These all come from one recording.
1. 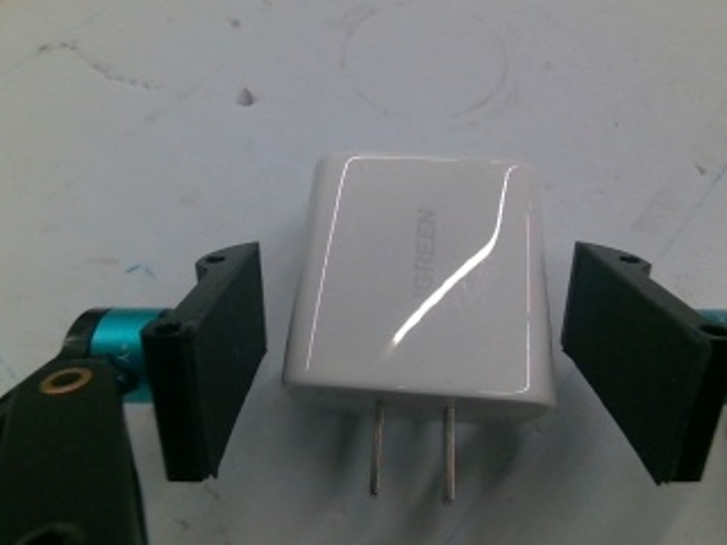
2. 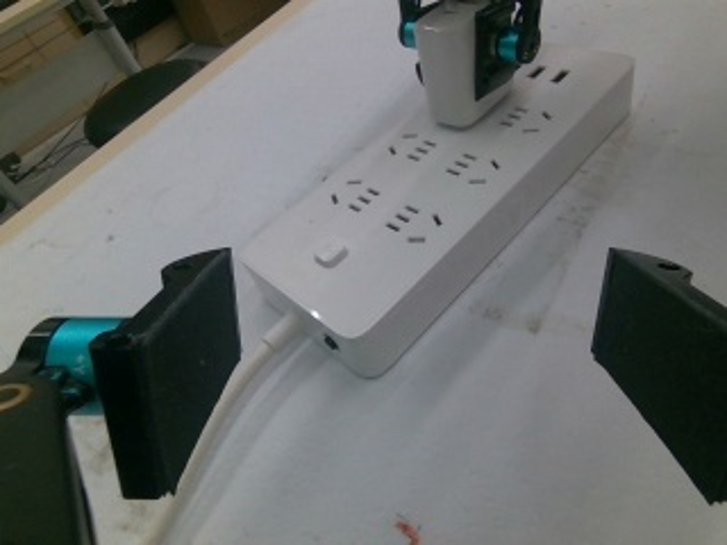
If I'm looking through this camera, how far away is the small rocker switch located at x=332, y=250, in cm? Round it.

It's 21 centimetres away.

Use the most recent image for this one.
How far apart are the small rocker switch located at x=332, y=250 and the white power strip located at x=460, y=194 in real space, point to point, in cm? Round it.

The distance is about 6 centimetres.

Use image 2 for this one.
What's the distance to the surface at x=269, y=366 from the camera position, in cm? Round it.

I'd say 22 centimetres.

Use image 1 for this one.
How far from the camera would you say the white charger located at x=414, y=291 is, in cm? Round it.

I'd say 9 centimetres.

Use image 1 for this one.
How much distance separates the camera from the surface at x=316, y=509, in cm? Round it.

Depth: 10 centimetres.

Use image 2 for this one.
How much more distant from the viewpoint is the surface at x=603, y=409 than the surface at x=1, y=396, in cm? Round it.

10 centimetres more distance.

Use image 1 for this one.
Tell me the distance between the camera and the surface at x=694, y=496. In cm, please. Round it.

10 centimetres from the camera.

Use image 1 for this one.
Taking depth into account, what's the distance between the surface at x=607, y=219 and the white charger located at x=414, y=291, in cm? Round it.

approx 7 centimetres

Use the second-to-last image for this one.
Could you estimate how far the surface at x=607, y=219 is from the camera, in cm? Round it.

It's about 12 centimetres away.

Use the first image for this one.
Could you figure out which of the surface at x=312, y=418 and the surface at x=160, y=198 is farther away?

The surface at x=160, y=198 is more distant.

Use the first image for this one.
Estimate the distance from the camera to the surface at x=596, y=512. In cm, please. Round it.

It's about 10 centimetres away.

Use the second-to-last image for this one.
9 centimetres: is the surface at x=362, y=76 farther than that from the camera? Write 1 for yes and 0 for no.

1

